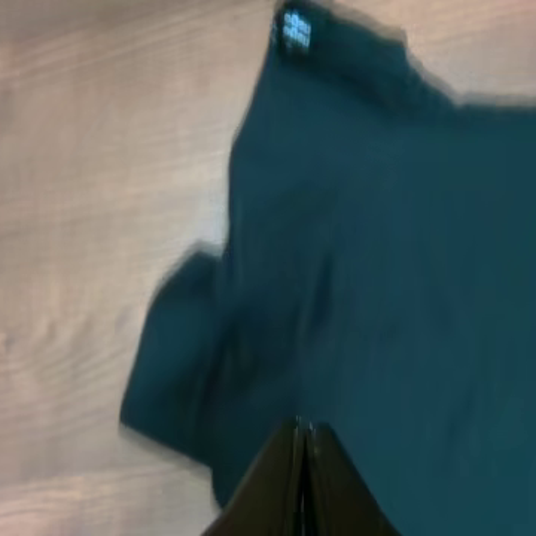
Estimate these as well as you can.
Should the end effector go left or right so it's aligned with the black fabric seen at 486,295? Answer: right
In gripper-forward terms, how far away is the black fabric seen at 486,295 from the tips? In centimetres, please. Just the number. Answer: 27.7
